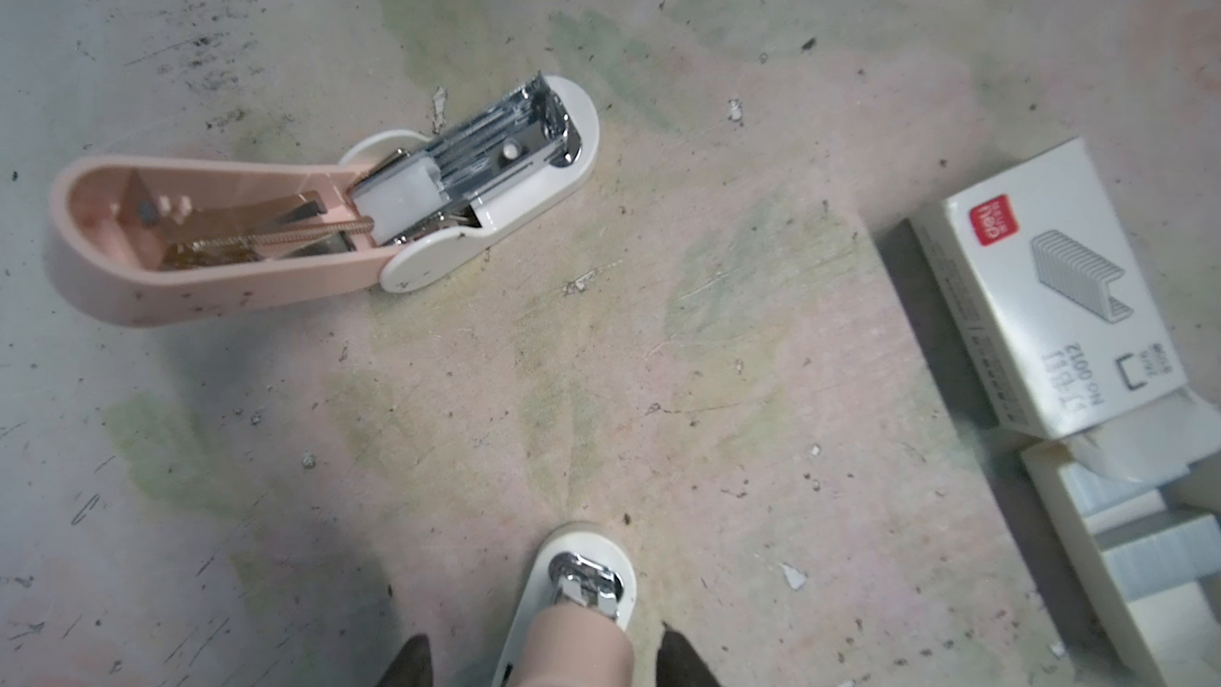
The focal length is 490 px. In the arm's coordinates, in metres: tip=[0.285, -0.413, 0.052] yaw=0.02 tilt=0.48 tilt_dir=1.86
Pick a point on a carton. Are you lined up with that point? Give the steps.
Carton: pixel (1043, 286)
Where the gripper would land: (557, 567)
Gap right in the image ≈ 0.109 m
Gap up in the image ≈ 0.067 m
Image right, in the arm's axes = (cos(yaw), sin(yaw)) = (cos(0.02), sin(0.02)) = (1.000, 0.020)
Image up, in the arm's axes = (-sin(yaw), cos(yaw)) = (-0.020, 1.000)
Move = gap right × image right + gap up × image up = 0.109 × (1.000, 0.020) + 0.067 × (-0.020, 1.000) = (0.108, 0.069) m
New position = tip + move = (0.285, -0.413) + (0.108, 0.069) = (0.393, -0.344) m
Length of the move = √(0.108² + 0.069²) = 0.128 m
Lined up (within 0.02 m)? 0.128 ≥ 0.02, so no
